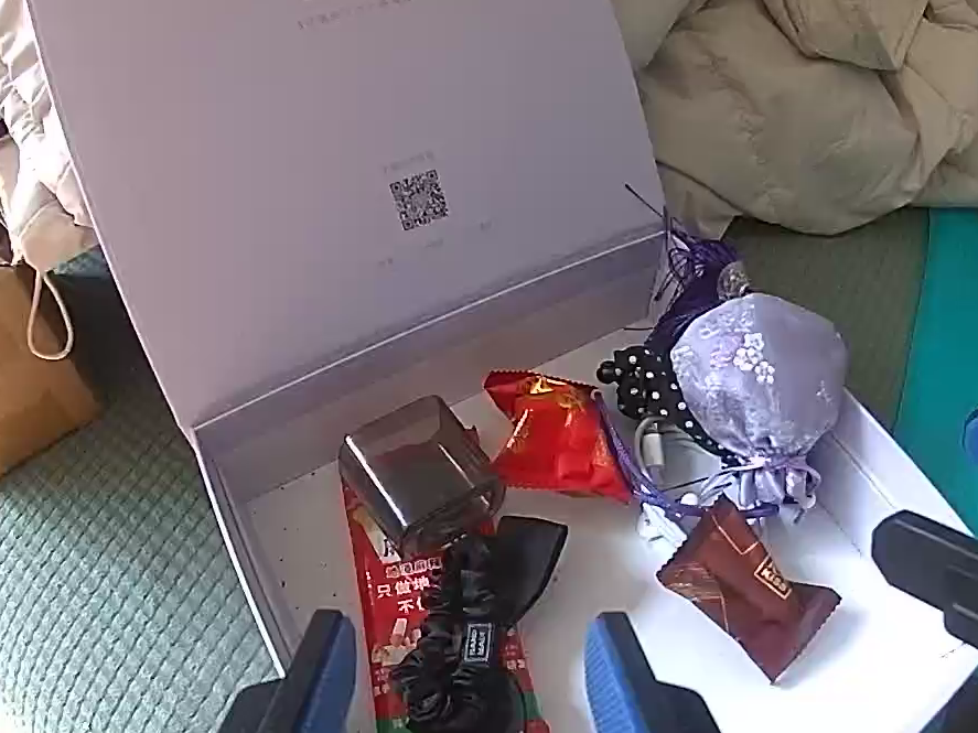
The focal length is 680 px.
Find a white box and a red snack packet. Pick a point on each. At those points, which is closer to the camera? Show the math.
White box: at (238, 132), depth ~ 24.2 cm
Red snack packet: at (557, 445), depth ~ 30.8 cm
Comparison: 24.2 < 30.8
Answer: white box
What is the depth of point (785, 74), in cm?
32.4
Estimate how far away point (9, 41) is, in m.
0.274
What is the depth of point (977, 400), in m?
0.313
